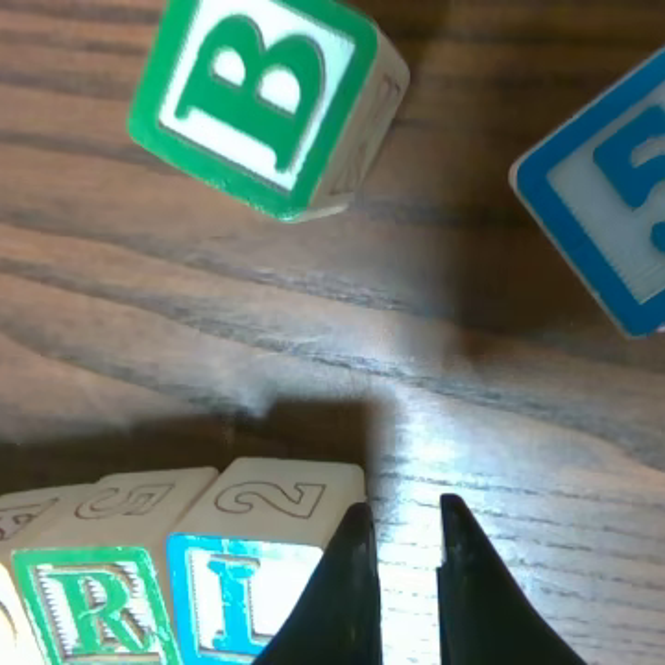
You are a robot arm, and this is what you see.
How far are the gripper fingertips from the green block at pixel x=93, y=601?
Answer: The straight-line distance between the gripper tips and the green block at pixel x=93, y=601 is 58mm.
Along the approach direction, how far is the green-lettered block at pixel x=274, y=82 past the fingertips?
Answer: In the gripper's forward direction, the gap from the tips to the green-lettered block at pixel x=274, y=82 measures 18mm.
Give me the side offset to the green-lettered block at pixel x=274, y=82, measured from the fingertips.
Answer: I need to move sideways to line up with the green-lettered block at pixel x=274, y=82, and the move is 16mm left.
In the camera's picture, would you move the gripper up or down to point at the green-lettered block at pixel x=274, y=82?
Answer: Seen from the hand camera, aiming at the green-lettered block at pixel x=274, y=82 calls for a shift up.
